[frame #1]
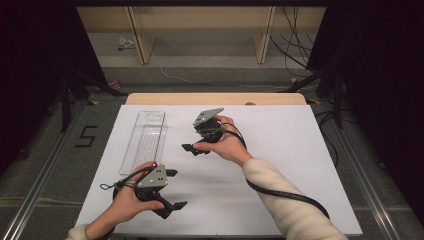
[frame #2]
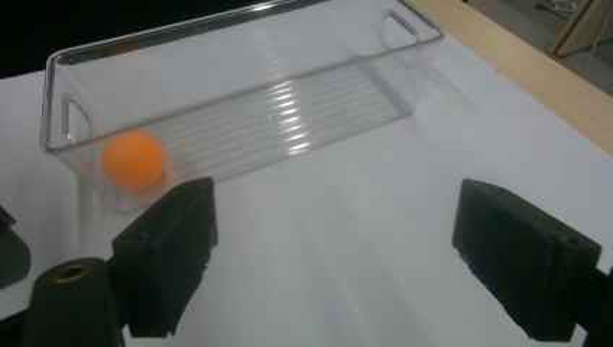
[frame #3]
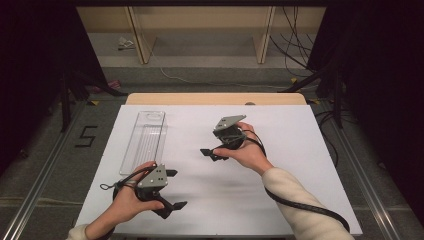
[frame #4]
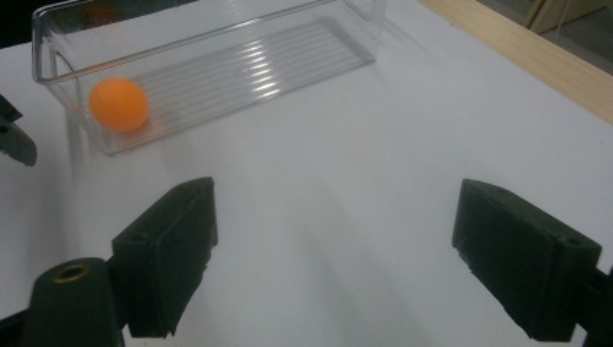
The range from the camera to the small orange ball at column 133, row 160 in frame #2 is 19.3 cm.
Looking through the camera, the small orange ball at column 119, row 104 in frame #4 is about 22.5 cm away.
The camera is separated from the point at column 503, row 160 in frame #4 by 23.3 cm.
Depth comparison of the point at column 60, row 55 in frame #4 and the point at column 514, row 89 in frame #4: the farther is the point at column 514, row 89 in frame #4.
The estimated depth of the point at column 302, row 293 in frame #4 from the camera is 18.2 cm.
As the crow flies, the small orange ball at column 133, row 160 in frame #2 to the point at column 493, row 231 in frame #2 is 19.3 cm.
